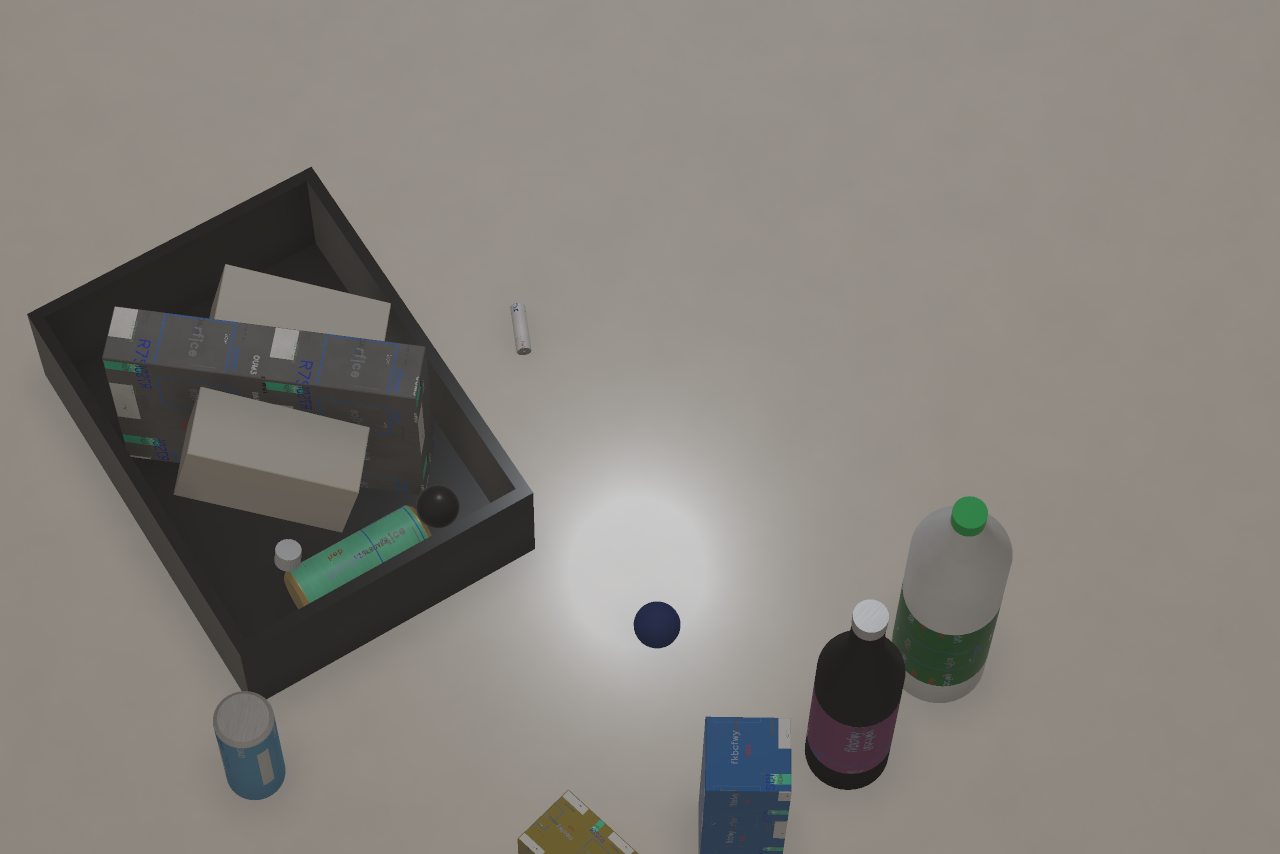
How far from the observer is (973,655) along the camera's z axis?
3087 millimetres

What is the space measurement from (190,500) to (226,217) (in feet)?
0.872

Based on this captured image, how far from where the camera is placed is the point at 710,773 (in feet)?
9.570

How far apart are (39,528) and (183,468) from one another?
8.27 inches

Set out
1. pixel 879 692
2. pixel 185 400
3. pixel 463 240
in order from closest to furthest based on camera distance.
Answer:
pixel 879 692 → pixel 185 400 → pixel 463 240

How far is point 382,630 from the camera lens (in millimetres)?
3186

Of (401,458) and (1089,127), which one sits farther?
(1089,127)

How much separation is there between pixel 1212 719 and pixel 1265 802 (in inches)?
3.55

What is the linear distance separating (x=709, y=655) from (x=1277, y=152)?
0.782m

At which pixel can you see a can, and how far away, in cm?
(249, 745), 300.2 cm

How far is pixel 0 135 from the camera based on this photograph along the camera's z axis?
3.428 m

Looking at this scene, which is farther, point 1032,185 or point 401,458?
point 1032,185

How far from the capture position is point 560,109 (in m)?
3.450

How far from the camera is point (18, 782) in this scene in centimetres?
312.4

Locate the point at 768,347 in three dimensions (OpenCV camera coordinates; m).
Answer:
(0.123, -0.076, 3.333)

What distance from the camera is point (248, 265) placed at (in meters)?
3.336

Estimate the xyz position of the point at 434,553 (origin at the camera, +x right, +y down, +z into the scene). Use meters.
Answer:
(-0.183, 0.113, 3.112)

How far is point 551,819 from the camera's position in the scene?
2.944m
